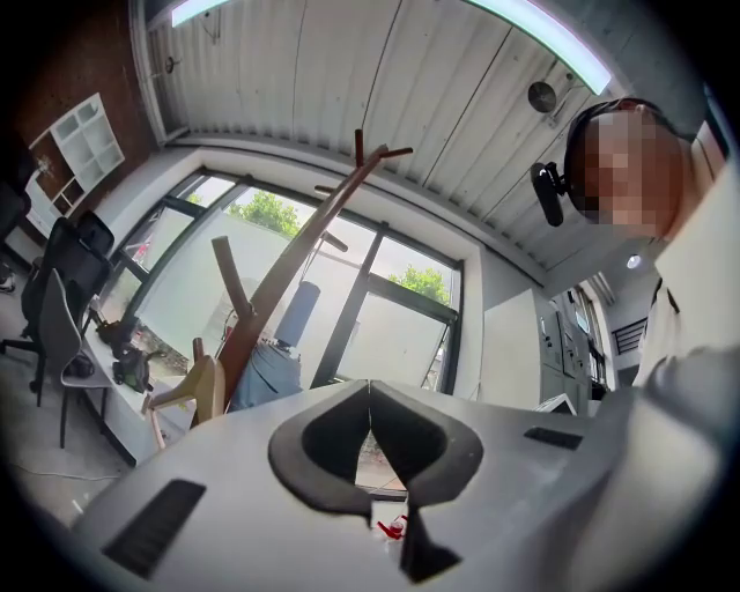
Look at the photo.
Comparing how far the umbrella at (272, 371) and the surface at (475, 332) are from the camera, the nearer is the umbrella at (272, 371).
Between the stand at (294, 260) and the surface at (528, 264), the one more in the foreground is the stand at (294, 260).
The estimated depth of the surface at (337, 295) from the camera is 1.35 m.
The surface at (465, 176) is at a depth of 1.31 m.
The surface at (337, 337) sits 1.12 m from the camera.
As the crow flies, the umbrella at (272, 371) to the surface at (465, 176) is 1.92 m.
